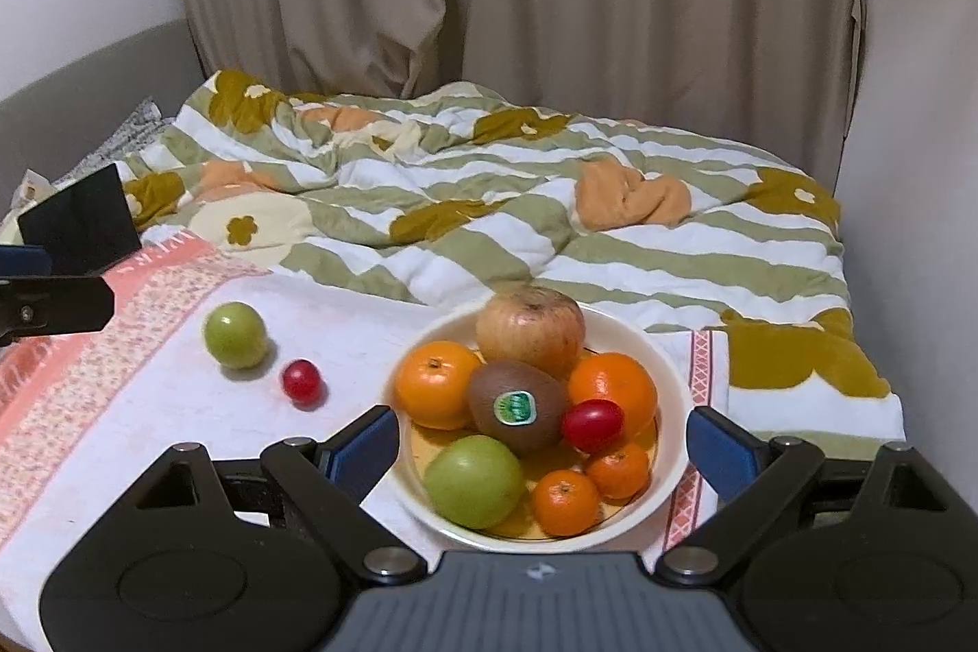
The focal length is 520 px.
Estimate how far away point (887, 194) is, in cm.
86.6
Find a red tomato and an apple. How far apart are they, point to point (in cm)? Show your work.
Red tomato: pixel (592, 424), depth ≈ 27.2 cm
Apple: pixel (530, 331), depth ≈ 32.0 cm
Offset in the image plane ≈ 5.9 cm
Depth offset = 32.0 - 27.2 = 4.8 cm
Straight-line distance = √(offset in the image plane² + depth offset²) = √(5.9² + 4.8²) = 7.6 cm
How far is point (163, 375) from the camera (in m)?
0.356
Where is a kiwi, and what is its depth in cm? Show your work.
Position in the image: (515, 406)
Edges: (467, 398), (561, 417)
Size in the image = √((561 - 467)² + (417 - 398)²) = 96 px
Actual size ≈ 5.4 cm
Distance = focal length × actual size / size in the image = 520 × 5.4 / 96 = 29.2 cm
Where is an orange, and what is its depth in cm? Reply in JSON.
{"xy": [615, 389], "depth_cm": 30.3}
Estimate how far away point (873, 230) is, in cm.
92.4
